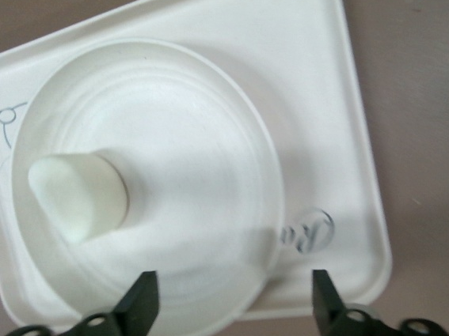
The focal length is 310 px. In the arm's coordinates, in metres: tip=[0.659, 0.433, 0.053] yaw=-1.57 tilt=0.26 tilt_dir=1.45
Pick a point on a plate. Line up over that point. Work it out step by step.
Plate: pixel (198, 174)
Spot straight below the gripper: (255, 250)
Gap right in the image ≈ -0.040 m
Gap up in the image ≈ 0.051 m
Image right, in the arm's axes = (cos(yaw), sin(yaw)) = (cos(-1.57), sin(-1.57)) = (0.001, -1.000)
Image up, in the arm's axes = (-sin(yaw), cos(yaw)) = (1.000, 0.001)
Move = gap right * image right + gap up * image up = -0.040 * (0.001, -1.000) + 0.051 * (1.000, 0.001) = (0.051, 0.040) m
Goal = tip + move = (0.659, 0.433) + (0.051, 0.040) = (0.710, 0.473) m
Length of the move = sqrt(0.051^2 + 0.040^2) = 0.065 m
Lined up before the move (within 0.02 m)? 0.065 >= 0.02, so no
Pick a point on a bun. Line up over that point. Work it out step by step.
Bun: pixel (78, 194)
Spot straight below the gripper: (255, 250)
Gap right in the image ≈ -0.112 m
Gap up in the image ≈ 0.040 m
Image right, in the arm's axes = (cos(yaw), sin(yaw)) = (cos(-1.57), sin(-1.57)) = (0.001, -1.000)
Image up, in the arm's axes = (-sin(yaw), cos(yaw)) = (1.000, 0.001)
Move = gap right * image right + gap up * image up = -0.112 * (0.001, -1.000) + 0.040 * (1.000, 0.001) = (0.040, 0.112) m
Goal = tip + move = (0.659, 0.433) + (0.040, 0.112) = (0.699, 0.545) m
Length of the move = sqrt(0.040^2 + 0.112^2) = 0.119 m
Lined up before the move (within 0.02 m)? 0.119 >= 0.02, so no
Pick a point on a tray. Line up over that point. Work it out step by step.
Tray: pixel (348, 174)
Spot straight below the gripper: (255, 250)
Gap right in the image ≈ 0.059 m
Gap up in the image ≈ 0.052 m
Image right, in the arm's axes = (cos(yaw), sin(yaw)) = (cos(-1.57), sin(-1.57)) = (0.001, -1.000)
Image up, in the arm's axes = (-sin(yaw), cos(yaw)) = (1.000, 0.001)
Move = gap right * image right + gap up * image up = 0.059 * (0.001, -1.000) + 0.052 * (1.000, 0.001) = (0.052, -0.059) m
Goal = tip + move = (0.659, 0.433) + (0.052, -0.059) = (0.711, 0.374) m
Length of the move = sqrt(0.052^2 + (-0.059)^2) = 0.079 m
Lined up before the move (within 0.02 m)? 0.079 >= 0.02, so no
